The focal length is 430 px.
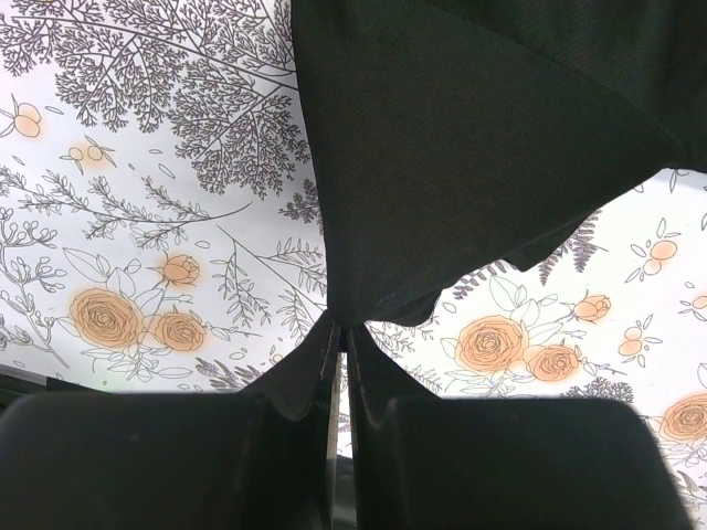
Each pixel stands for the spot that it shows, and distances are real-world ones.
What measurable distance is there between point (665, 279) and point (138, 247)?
27.4 cm

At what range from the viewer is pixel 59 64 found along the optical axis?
0.181 m

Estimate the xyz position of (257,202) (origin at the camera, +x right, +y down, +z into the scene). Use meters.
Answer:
(-0.042, -0.032, 0.208)

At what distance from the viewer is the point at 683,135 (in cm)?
18.7

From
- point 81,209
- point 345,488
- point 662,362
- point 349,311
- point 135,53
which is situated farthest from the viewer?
point 345,488

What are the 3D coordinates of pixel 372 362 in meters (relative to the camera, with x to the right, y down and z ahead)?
(0.006, 0.021, 0.097)

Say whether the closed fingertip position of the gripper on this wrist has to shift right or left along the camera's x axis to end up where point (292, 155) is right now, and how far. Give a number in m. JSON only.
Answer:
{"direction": "left", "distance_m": 0.023}

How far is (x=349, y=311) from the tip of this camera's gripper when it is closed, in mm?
9

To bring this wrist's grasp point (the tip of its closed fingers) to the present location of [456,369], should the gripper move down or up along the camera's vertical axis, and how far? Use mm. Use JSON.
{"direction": "down", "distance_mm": 40}

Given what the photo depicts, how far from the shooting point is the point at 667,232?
0.696 feet

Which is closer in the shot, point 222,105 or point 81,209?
point 222,105

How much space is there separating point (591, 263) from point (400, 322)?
0.337 feet

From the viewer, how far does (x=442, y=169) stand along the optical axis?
197 mm

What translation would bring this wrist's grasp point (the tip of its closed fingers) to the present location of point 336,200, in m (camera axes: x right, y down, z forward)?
(-0.003, -0.050, 0.052)

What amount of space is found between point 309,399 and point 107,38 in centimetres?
18.1

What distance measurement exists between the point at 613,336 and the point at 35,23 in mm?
316

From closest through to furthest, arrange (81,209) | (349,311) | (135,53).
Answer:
(349,311), (135,53), (81,209)

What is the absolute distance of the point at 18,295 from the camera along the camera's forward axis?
23.4 cm

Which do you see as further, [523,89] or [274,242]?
[274,242]

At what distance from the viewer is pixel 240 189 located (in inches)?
8.09

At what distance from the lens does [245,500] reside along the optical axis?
0.103 feet

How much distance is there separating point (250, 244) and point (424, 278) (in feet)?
0.290

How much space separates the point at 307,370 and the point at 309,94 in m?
0.133

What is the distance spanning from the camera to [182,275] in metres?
0.226

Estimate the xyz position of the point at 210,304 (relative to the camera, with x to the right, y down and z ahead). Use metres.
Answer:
(-0.073, 0.019, 0.234)

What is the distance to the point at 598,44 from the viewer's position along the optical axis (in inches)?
6.83

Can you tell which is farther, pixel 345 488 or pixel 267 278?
pixel 345 488
